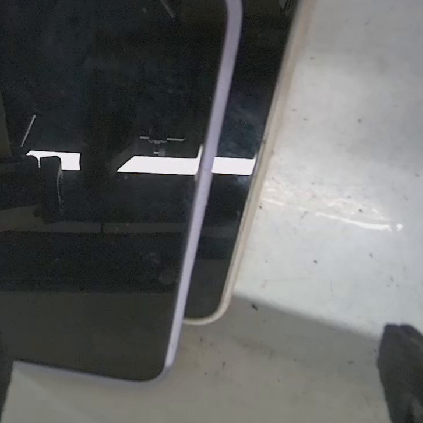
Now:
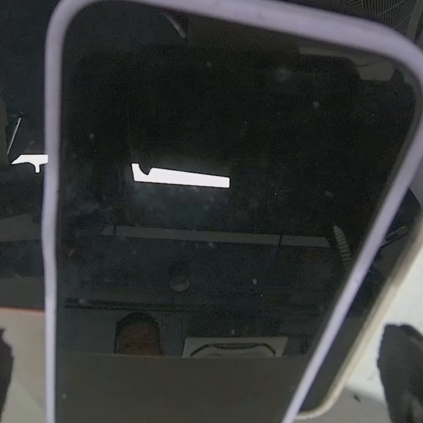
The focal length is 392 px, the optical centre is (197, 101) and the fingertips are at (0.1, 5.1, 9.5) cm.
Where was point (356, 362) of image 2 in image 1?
[239, 265]
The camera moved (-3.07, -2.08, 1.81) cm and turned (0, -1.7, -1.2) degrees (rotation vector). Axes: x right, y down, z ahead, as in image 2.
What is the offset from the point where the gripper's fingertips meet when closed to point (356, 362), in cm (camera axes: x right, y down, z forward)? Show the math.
Match in image 1: (239, 265)
Lens distortion: small
With the camera's turn undone = (239, 265) rotated by (0, 1.7, 1.2) degrees = (247, 267)
Parallax in x = 247 − 356 = -109 px
Pixels from centre = 247 − 197 = 50 px
Depth = (focal length × move right − pixels from centre × move ahead) / parallax = (392 × (-3.07) − 50 × 1.81) / (-109) = (-1203.44 − 90.5) / (-109) = -1293.94 / (-109) = 11.9 cm
Right of the camera ≈ 4.8 cm
Down from the camera ≈ 7.4 cm
Offset = (right, down, depth) − fingertips = (4.8, 7.4, 11.9) − (0.1, 5.1, 9.5) = (4.7, 2.3, 2.4) cm
If I closed now, would that point be between the fingertips? no
